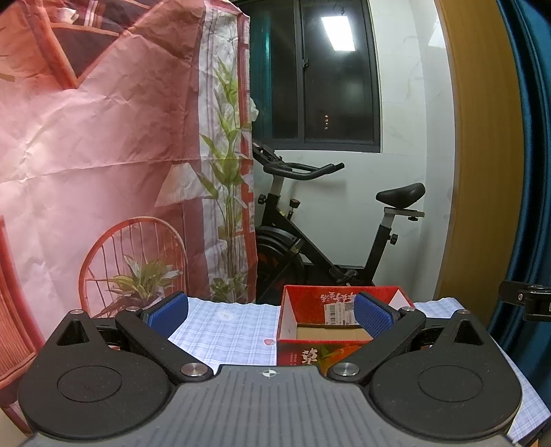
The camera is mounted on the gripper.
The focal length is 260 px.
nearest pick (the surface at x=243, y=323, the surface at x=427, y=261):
the surface at x=243, y=323
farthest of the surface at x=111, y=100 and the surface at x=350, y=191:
the surface at x=350, y=191
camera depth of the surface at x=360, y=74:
1.326 m
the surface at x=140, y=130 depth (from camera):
0.572 m
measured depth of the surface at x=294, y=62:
1.473 m
